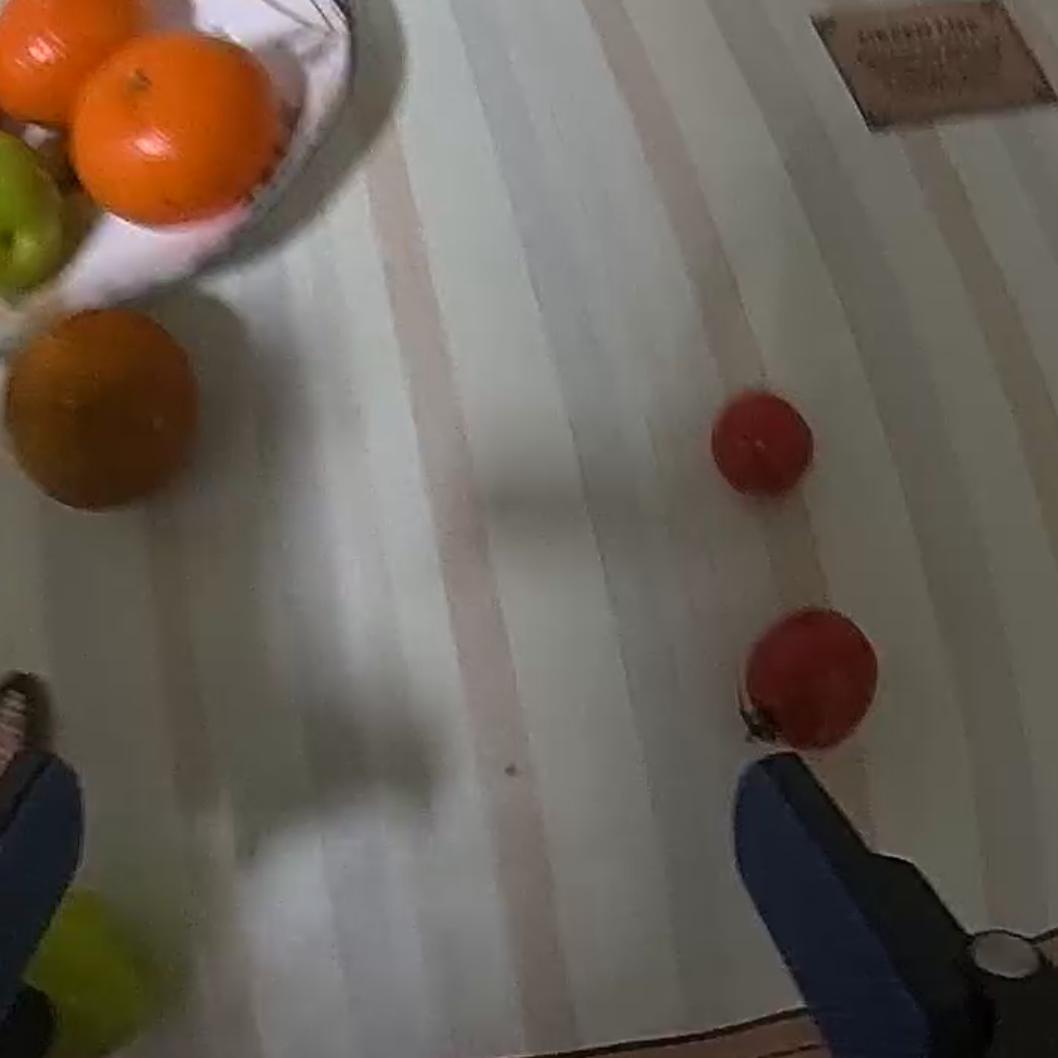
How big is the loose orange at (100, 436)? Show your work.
Real span ≈ 5.3 cm
Opposite edges: (100, 310), (100, 511)
Span in pixels = 511 - 310 = 201 px
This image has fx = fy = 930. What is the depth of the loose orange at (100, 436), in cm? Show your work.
Distance from the camera = focal length × real span / span in pixels = 930 × 5.3 / 201 = 24.5 cm
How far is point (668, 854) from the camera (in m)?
0.210
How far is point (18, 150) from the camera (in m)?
0.254
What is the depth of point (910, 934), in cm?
7.1
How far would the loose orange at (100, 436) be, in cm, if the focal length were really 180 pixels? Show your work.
Distance from the camera = focal length × real span / span in pixels = 180 × 5.3 / 201 = 4.7 cm
